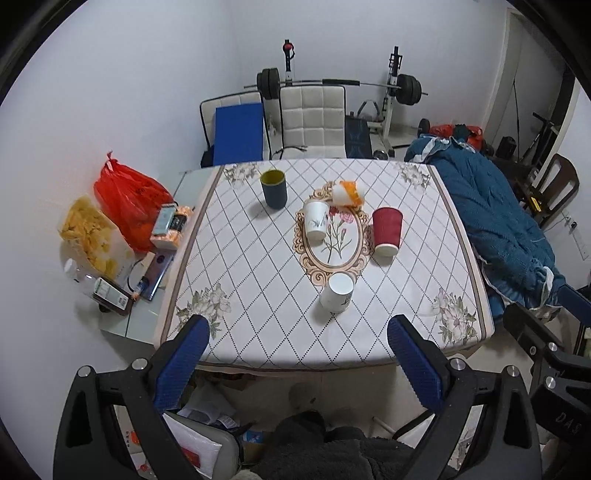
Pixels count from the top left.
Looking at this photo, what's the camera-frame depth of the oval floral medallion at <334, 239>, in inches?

About 24.2 in.

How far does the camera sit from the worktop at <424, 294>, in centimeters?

About 50.7 cm.

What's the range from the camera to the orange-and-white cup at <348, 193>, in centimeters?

About 62.0 cm.

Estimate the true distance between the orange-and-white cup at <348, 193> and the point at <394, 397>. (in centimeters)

About 105.3 cm.

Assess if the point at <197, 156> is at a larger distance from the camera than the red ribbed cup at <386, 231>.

Yes.

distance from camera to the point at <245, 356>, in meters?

About 0.458 m.

